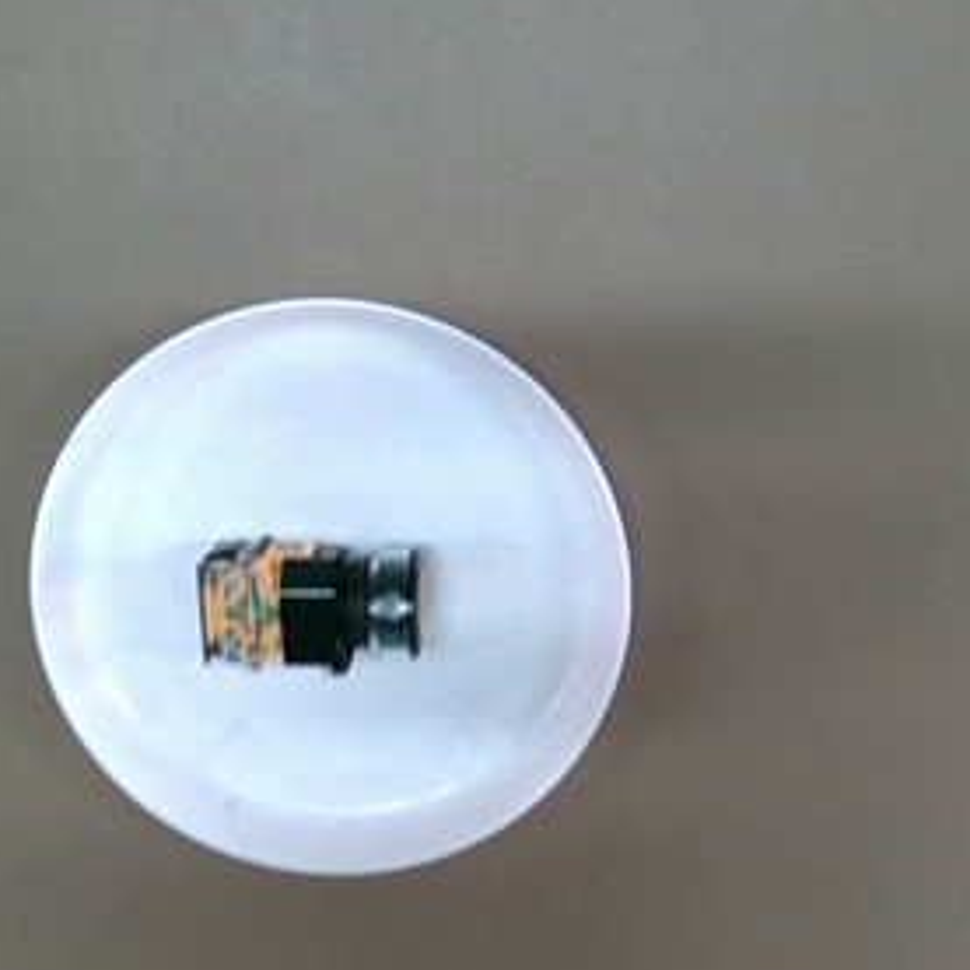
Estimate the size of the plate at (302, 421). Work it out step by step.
True span ≈ 18.3 cm
Opposite edges: (33, 586), (628, 586)
Span in the image = 628 - 33 = 595 px
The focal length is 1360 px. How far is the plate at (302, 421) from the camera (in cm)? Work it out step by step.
Depth = focal length · true span / span in the image = 1360 · 18.3 / 595 = 41.8 cm
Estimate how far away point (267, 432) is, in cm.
41.7
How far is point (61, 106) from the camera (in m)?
0.389
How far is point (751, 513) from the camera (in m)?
0.428
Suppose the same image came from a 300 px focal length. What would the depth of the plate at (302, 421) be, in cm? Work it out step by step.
Depth = focal length · true span / span in the image = 300 · 18.3 / 595 = 9.2 cm
